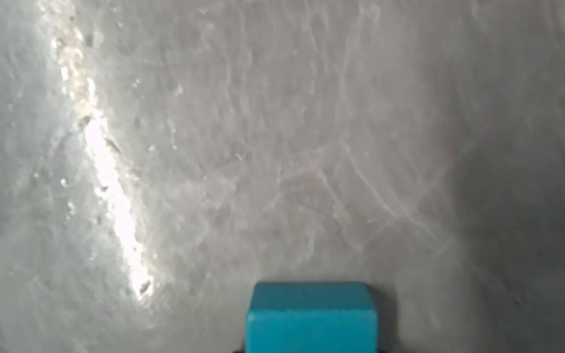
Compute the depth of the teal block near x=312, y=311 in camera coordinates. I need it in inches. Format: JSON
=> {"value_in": 3.1}
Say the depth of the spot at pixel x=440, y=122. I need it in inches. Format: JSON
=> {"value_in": 3.4}
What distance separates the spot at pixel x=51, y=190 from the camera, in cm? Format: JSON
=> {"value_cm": 8.5}
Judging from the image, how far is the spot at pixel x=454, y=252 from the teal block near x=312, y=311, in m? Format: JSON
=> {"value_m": 0.038}
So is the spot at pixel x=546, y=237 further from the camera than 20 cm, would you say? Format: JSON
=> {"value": false}
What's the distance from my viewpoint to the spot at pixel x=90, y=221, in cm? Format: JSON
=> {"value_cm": 8.6}
